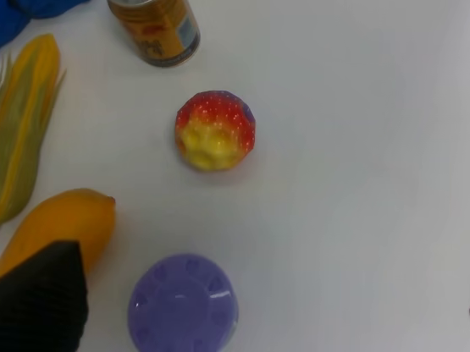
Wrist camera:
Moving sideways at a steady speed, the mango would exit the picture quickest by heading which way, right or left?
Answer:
left
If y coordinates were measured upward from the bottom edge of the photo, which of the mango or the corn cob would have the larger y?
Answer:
the corn cob
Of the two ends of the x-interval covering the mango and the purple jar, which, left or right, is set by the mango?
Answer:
left
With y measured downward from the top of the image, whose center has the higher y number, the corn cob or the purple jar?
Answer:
the purple jar
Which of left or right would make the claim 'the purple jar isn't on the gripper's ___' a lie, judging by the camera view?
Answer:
left
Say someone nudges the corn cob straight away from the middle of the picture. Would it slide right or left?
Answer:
left
